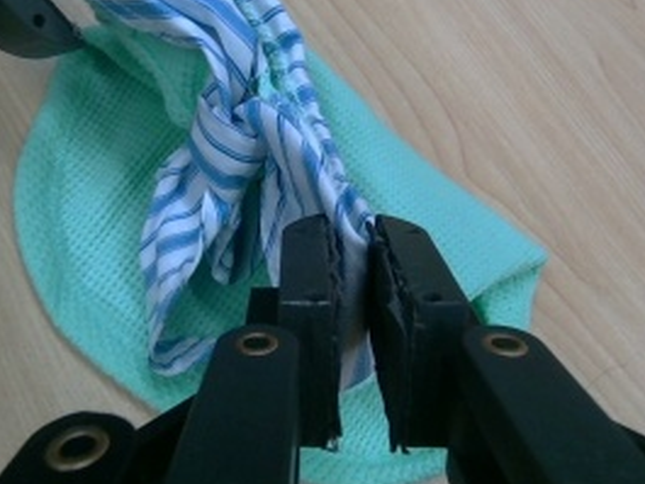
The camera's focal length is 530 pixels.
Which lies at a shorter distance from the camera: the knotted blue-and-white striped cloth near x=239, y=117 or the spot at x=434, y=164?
The knotted blue-and-white striped cloth near x=239, y=117 is closer.
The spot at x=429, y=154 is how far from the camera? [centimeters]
I'd say 20.8 centimeters.
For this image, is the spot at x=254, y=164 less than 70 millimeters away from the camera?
no
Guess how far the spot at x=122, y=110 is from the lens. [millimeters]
Looks like 177 millimeters.
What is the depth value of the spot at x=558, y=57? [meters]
Close to 0.249 meters.
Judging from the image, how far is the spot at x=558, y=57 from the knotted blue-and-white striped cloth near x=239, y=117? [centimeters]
Just about 20.3 centimeters.
